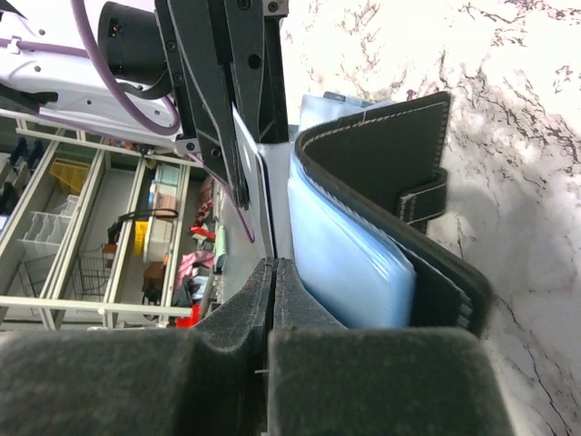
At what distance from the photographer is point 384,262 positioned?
8.9cm

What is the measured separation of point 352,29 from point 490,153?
0.255m

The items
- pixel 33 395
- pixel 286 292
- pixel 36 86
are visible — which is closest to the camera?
pixel 33 395

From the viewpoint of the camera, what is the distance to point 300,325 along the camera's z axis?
8.0 centimetres

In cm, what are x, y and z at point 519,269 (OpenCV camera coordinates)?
(10.3, 2.2, 16.1)

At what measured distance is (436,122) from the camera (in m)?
0.146

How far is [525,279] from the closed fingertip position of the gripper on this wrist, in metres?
0.110

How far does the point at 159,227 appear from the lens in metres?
2.429

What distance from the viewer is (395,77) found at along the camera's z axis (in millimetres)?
283

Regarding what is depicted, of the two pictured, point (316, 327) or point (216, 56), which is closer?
point (316, 327)

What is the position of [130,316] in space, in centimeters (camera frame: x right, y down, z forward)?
(-94.9, 55.7, 205.5)

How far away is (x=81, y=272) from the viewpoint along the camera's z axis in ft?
7.368

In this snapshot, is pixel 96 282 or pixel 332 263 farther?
pixel 96 282

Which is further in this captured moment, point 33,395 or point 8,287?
point 8,287

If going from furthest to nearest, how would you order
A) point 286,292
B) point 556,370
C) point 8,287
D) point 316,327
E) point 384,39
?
point 8,287 → point 384,39 → point 556,370 → point 286,292 → point 316,327

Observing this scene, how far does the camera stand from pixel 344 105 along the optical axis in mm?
343

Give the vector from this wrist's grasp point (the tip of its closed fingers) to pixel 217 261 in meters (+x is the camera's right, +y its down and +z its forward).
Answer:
(-0.195, 0.087, 0.791)

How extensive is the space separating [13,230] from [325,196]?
102.13 inches

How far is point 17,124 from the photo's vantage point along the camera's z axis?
2.434 meters

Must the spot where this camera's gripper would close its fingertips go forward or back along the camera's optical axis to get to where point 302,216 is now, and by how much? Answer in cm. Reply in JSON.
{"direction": "back", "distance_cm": 3.6}

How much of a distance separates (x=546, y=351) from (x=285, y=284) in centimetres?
11.7

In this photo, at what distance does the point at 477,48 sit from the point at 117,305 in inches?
84.54

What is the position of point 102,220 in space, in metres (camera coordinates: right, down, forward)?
(-1.358, -0.003, 2.508)

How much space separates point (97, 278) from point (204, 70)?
2.444m

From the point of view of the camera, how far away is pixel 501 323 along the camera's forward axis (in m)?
0.166

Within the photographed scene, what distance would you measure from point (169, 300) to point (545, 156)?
2222 mm

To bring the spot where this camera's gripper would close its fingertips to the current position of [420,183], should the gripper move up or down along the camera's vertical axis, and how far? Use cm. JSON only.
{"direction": "up", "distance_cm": 3.6}
